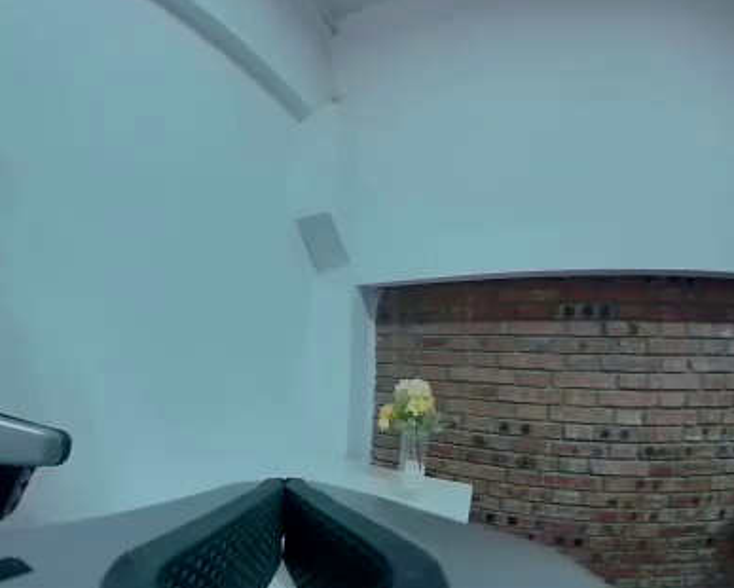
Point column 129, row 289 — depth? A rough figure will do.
46 centimetres

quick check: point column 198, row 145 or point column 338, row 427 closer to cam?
point column 198, row 145

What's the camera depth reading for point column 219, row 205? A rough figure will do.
70 centimetres

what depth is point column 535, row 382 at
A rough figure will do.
94 centimetres

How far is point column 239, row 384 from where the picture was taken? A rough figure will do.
71 centimetres

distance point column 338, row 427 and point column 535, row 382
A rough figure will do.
71 centimetres

